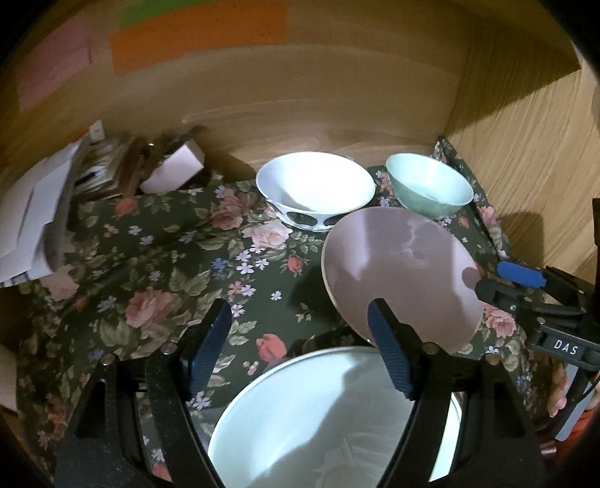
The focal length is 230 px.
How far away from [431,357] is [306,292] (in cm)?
15.8

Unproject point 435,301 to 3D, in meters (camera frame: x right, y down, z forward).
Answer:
(0.135, 0.059, 0.195)

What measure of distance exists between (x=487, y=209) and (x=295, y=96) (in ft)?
1.07

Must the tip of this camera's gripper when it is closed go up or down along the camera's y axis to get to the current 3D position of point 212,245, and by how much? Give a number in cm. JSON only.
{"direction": "up", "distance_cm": 3.1}

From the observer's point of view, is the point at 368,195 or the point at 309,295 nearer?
the point at 309,295

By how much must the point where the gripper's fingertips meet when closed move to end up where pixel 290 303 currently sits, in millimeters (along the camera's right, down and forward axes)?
(-8, 23, 79)

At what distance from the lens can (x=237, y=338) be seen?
185mm

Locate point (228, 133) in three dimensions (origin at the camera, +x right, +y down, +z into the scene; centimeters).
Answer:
(-9.2, -13.9, 26.4)

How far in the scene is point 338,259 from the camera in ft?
0.64

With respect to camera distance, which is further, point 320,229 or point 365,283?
point 320,229

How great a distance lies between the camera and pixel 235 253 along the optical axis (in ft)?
0.79

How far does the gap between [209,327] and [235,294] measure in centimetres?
13.2

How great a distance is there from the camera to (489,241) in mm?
267

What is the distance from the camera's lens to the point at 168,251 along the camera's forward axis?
0.772 ft

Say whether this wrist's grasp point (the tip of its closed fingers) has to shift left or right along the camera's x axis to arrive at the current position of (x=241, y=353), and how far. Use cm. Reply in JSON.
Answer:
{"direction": "left", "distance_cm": 4.9}

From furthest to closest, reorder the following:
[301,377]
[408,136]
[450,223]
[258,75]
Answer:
[408,136]
[450,223]
[258,75]
[301,377]

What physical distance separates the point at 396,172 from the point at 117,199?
36.5 centimetres

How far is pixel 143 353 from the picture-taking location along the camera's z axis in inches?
6.36

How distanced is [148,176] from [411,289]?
28.7 centimetres

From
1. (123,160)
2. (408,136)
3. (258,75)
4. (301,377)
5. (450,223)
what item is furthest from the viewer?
(408,136)

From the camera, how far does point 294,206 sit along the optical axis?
0.30 m

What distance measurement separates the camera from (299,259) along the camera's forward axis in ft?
0.79

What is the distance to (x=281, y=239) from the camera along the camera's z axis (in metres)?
0.26

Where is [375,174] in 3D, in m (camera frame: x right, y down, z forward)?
(0.128, -0.113, 0.360)

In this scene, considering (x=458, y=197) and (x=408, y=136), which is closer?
(x=458, y=197)

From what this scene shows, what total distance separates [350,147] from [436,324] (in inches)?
11.03

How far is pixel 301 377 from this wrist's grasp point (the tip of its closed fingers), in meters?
0.06
